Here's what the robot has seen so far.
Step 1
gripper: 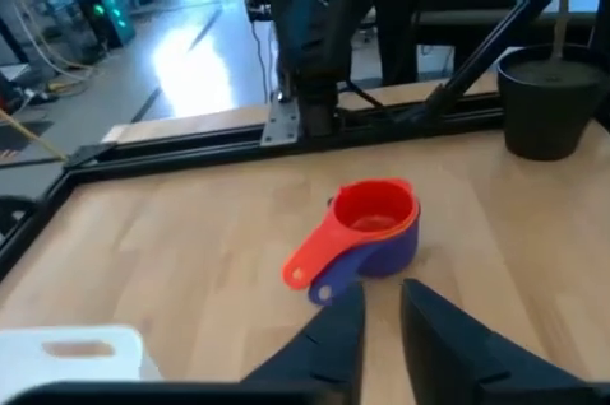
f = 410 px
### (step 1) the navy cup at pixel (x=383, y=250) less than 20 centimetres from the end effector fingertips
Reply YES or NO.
NO

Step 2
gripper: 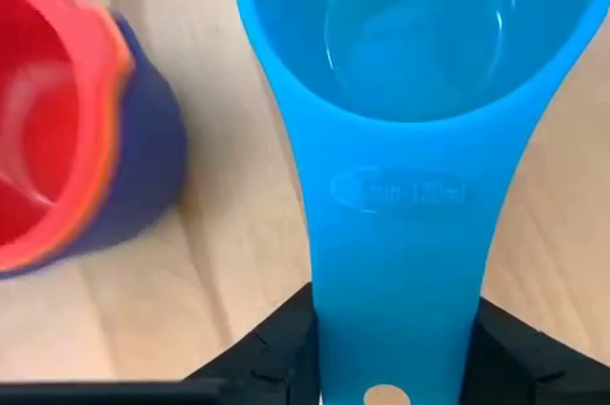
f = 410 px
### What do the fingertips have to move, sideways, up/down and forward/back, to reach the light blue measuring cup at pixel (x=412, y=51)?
right: 0.4 centimetres / up: 6.2 centimetres / back: 0.2 centimetres

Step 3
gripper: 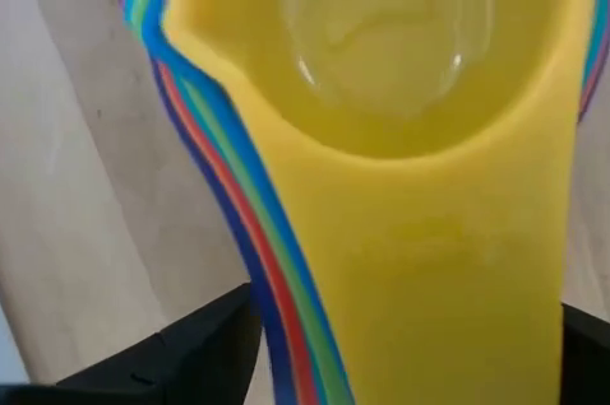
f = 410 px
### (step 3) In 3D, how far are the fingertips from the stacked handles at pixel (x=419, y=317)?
4.0 centimetres

